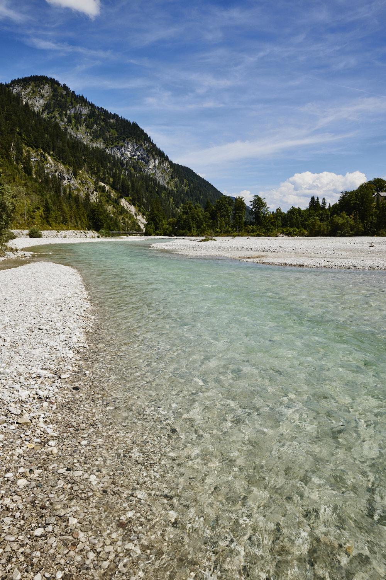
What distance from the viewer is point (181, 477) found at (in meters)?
4.45

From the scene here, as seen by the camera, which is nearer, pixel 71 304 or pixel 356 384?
pixel 356 384

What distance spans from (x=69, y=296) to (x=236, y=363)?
33.7ft

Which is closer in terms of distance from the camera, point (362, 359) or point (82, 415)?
point (82, 415)

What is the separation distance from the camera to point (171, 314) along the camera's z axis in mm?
12719

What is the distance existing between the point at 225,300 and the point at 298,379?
8.00 meters

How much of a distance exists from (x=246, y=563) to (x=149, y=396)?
3.81 meters

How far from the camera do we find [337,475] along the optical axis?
180 inches

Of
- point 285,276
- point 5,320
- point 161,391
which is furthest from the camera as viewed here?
point 285,276

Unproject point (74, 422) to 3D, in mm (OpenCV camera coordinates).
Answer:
(-2392, 2664, 5590)

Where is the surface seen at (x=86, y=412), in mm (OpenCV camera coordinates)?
(-2264, 2610, 5906)

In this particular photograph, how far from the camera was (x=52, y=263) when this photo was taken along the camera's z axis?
1129 inches

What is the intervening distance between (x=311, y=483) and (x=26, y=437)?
4.98 metres

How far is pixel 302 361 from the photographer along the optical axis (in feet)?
27.5

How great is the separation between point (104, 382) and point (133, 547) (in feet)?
13.7

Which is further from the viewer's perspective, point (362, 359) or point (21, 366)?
point (362, 359)

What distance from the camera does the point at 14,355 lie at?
24.8ft

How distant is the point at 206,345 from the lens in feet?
31.0

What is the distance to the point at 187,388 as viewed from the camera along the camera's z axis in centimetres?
702

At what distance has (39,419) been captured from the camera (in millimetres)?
5539

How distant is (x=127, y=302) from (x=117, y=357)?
20.8 ft

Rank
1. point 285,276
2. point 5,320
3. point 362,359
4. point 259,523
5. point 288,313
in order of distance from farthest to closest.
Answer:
point 285,276
point 288,313
point 5,320
point 362,359
point 259,523

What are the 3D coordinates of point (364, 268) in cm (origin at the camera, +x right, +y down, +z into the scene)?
(1636, -204, 2645)
